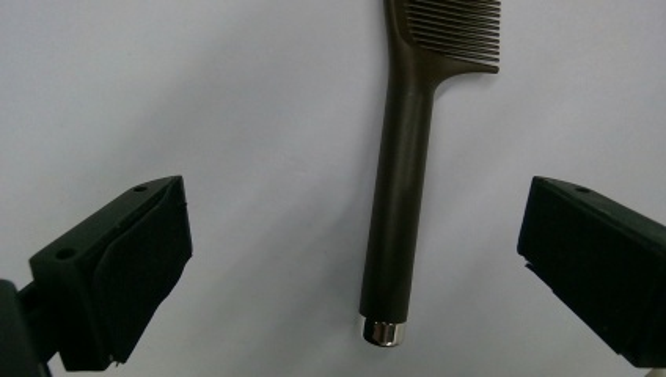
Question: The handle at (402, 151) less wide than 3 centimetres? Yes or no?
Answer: yes

